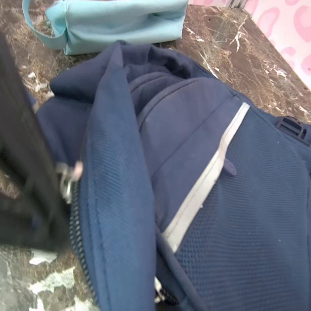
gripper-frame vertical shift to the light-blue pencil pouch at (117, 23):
up 5.5 in
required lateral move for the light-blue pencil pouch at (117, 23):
left
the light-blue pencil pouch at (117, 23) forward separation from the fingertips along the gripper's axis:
11.0 in
